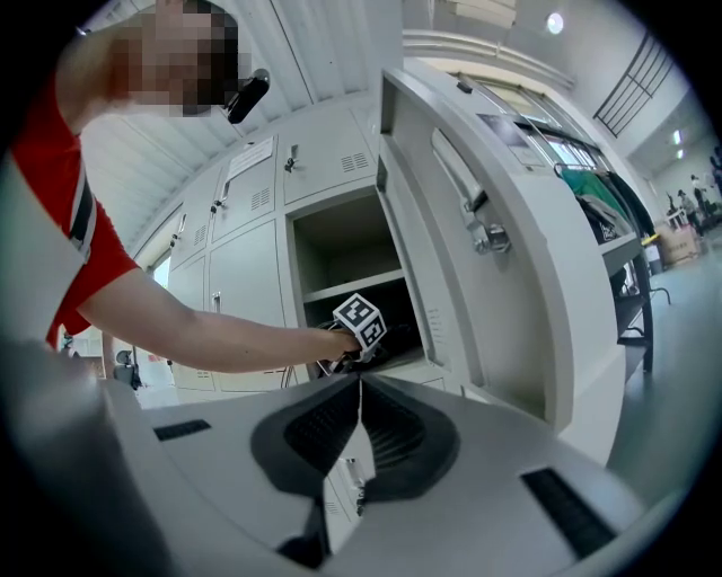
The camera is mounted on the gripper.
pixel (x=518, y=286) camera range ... 96 mm
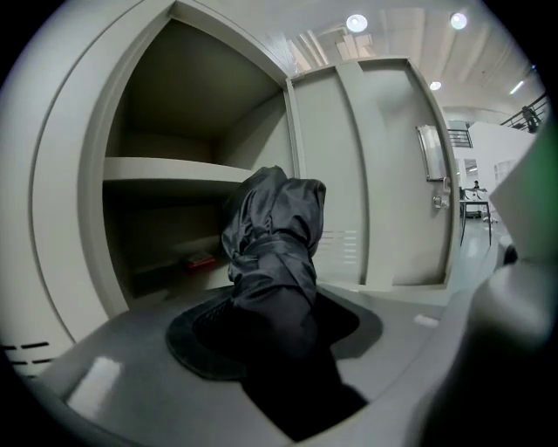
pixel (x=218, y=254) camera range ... 441 mm
